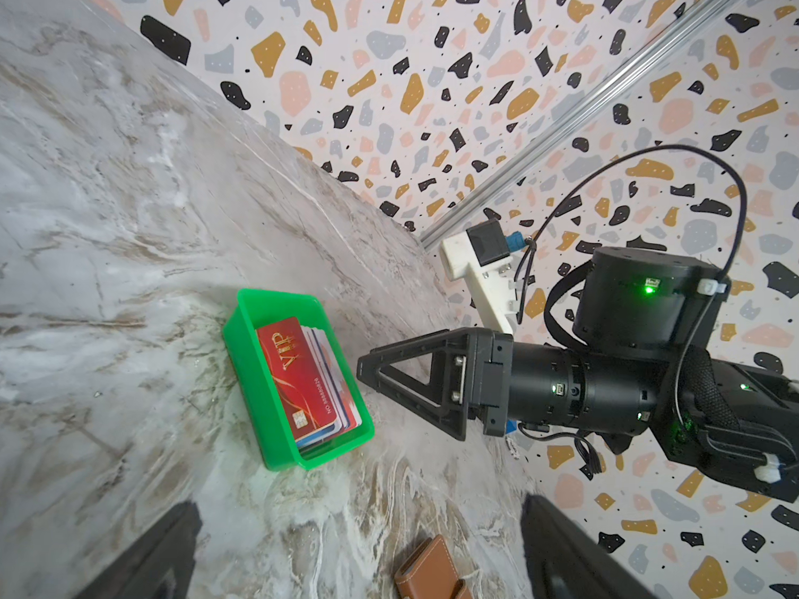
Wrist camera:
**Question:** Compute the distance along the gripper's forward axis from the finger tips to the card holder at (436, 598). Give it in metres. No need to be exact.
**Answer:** 0.10 m.

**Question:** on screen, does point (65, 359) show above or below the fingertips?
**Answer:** Above.

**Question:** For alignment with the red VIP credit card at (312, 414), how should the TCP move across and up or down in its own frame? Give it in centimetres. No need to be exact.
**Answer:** Left: 3 cm, down: 9 cm.

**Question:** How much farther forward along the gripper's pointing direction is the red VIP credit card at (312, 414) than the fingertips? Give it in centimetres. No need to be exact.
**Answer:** 15 cm.

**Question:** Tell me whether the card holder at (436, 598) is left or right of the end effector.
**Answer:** Right.

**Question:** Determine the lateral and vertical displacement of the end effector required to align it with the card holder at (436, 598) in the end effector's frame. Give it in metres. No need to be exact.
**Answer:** Right: 0.06 m, down: 0.24 m.

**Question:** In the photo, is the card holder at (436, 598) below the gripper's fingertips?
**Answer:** Yes.

